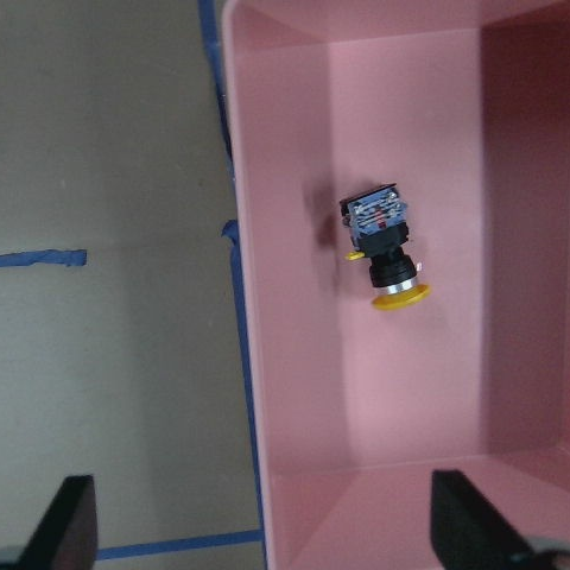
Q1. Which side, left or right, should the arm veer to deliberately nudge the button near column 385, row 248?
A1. right

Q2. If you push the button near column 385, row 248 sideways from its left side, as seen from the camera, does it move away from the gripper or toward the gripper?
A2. away from the gripper

